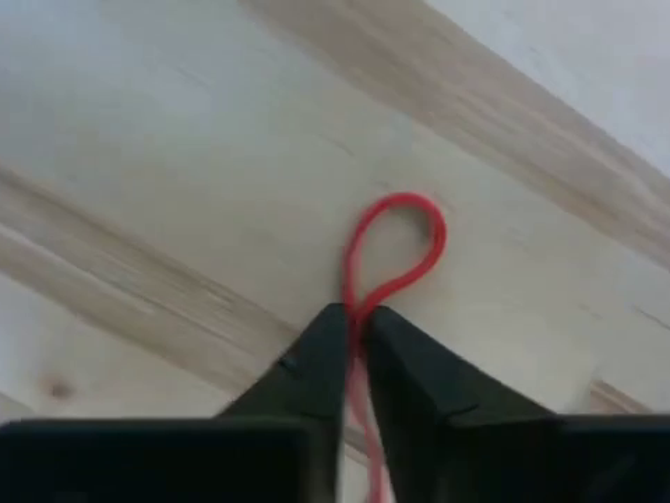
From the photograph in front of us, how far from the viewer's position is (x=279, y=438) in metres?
0.04

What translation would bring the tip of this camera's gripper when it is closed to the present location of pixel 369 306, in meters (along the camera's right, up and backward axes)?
(0.000, 0.007, 0.016)

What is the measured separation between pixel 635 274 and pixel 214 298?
8.5cm

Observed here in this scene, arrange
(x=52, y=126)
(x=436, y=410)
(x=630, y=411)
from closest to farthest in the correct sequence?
(x=436, y=410), (x=52, y=126), (x=630, y=411)

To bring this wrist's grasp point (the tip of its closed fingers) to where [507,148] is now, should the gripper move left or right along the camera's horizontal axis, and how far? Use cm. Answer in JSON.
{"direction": "right", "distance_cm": 2.5}

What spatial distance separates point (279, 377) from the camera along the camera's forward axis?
6.8 cm

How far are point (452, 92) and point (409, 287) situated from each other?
0.04 m

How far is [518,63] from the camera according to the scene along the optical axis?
8.0 centimetres

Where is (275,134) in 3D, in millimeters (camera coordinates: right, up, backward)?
(-11, 21, -83)

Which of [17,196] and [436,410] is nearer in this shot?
[436,410]

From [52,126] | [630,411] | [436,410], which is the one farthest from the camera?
[630,411]

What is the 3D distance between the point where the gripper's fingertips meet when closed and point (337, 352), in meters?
0.03

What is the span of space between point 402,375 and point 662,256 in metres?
0.06

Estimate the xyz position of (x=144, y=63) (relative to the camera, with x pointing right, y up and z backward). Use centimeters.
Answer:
(-3.4, 3.3, -7.9)

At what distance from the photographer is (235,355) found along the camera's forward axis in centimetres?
9.6

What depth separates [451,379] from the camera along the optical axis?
0.225 ft

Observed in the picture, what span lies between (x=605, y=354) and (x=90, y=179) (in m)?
0.11

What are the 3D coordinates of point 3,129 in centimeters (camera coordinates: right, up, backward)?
(-6.1, 2.3, -8.1)

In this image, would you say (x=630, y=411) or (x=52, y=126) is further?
(x=630, y=411)

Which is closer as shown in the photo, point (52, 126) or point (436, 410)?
point (436, 410)

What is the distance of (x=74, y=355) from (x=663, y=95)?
12.6 centimetres

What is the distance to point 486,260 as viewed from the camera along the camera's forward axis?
9.1 centimetres

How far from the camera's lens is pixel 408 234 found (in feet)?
0.29

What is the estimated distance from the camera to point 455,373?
71 mm

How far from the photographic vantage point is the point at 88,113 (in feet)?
0.27

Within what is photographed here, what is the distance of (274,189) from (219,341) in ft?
0.11
